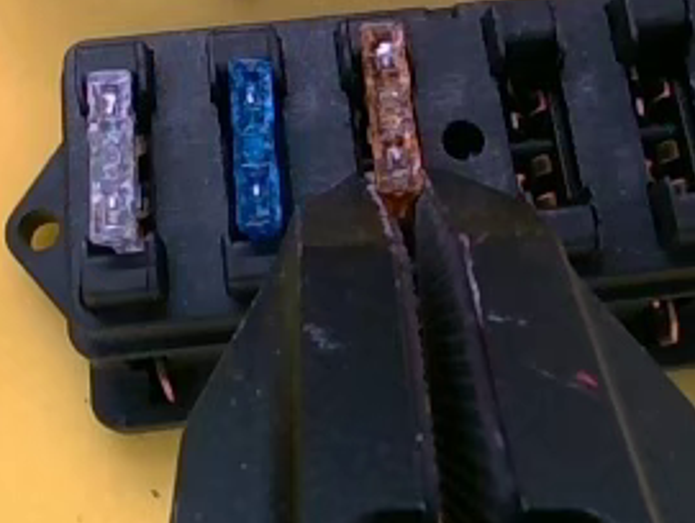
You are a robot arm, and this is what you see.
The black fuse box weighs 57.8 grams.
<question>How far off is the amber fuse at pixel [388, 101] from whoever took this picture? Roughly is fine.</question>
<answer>roughly 0.11 meters</answer>
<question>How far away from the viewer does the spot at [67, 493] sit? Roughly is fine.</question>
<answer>roughly 0.12 meters</answer>
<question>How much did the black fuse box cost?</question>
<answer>Can't tell from the photo.</answer>
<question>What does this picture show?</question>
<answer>A black gripper is at an orange fuse in a black fuse box, which also holds a clear fuse and a blue fuse and sits on a yellow surface.</answer>
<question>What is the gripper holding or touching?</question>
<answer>An orange translucent fuse.</answer>
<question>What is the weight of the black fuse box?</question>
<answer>57.8 grams</answer>
